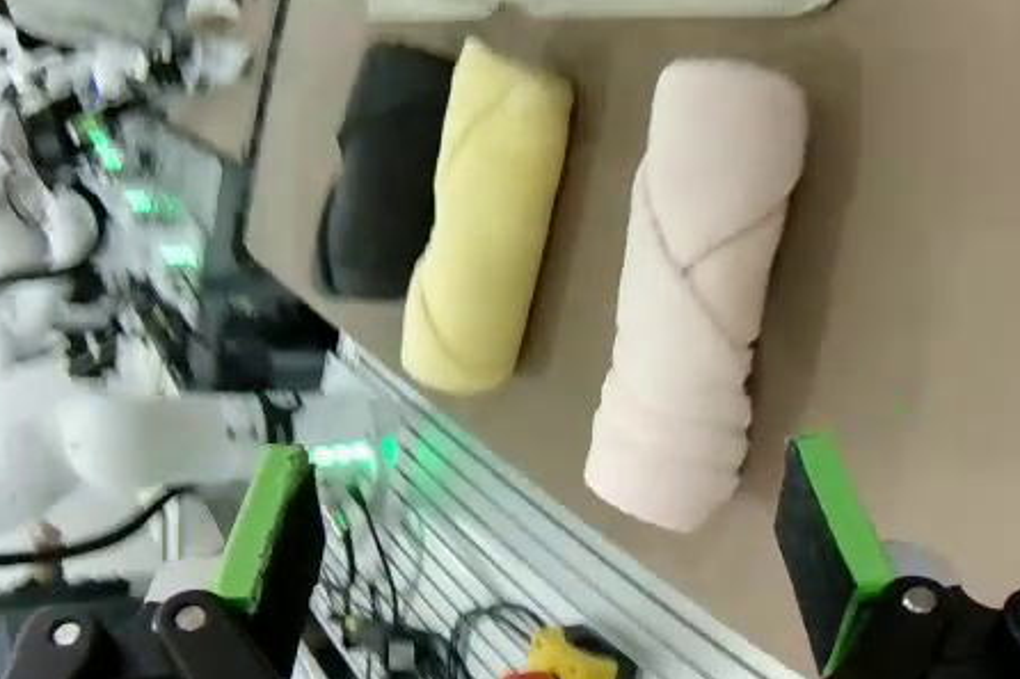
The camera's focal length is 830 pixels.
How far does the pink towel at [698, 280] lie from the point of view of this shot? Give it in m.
0.362 m, roughly.
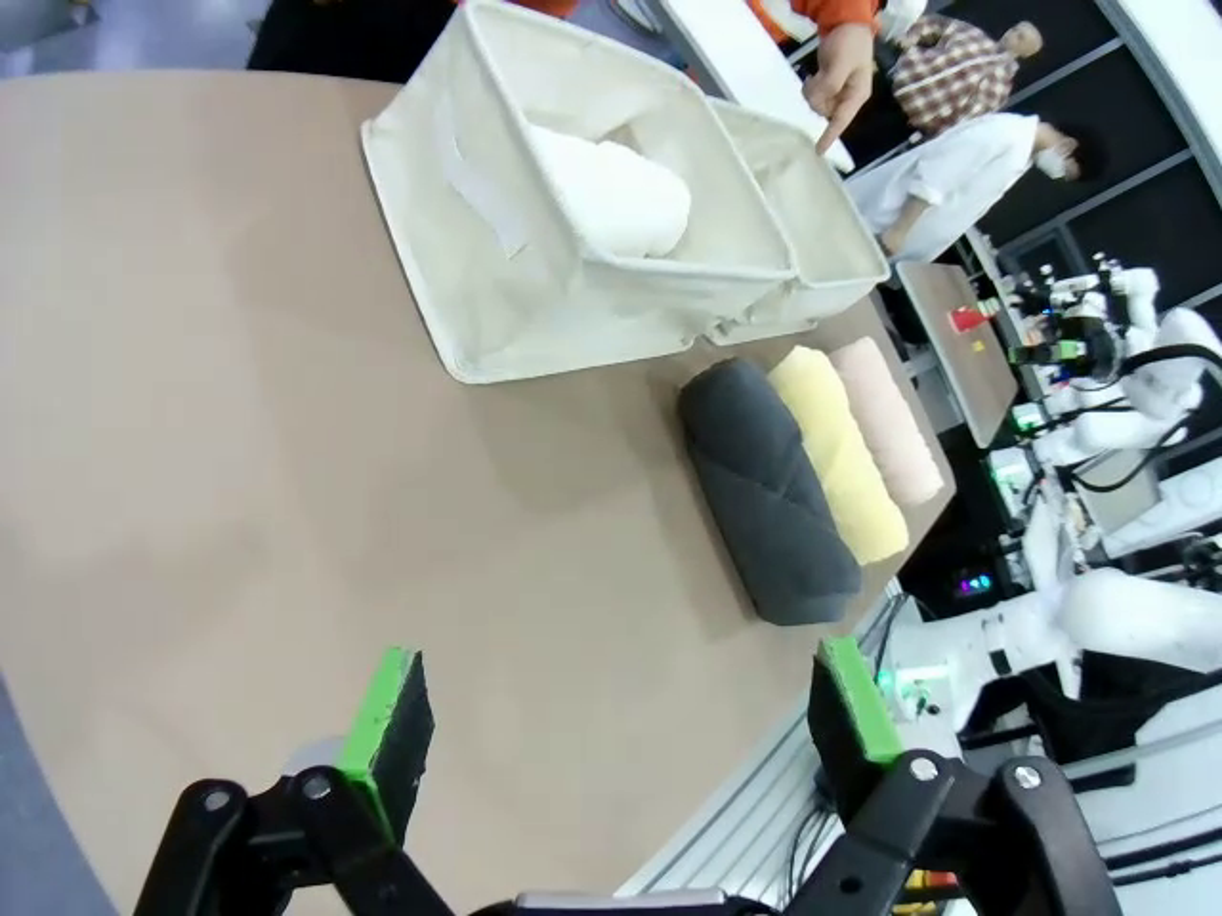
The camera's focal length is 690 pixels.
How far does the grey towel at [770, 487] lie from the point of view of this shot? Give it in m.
0.518 m, roughly.
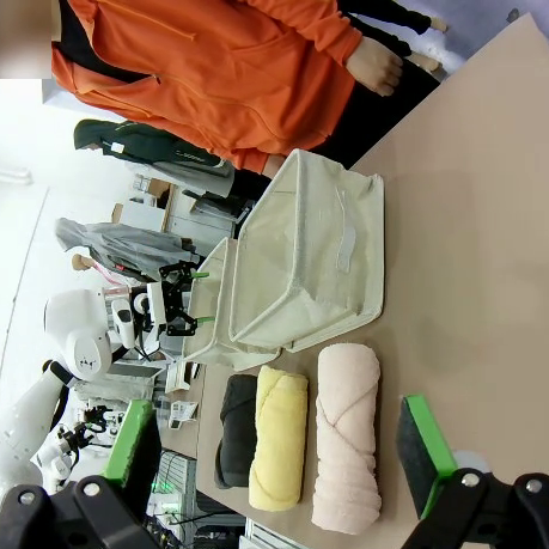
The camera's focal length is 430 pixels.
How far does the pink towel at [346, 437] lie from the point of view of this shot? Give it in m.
0.458 m, roughly.
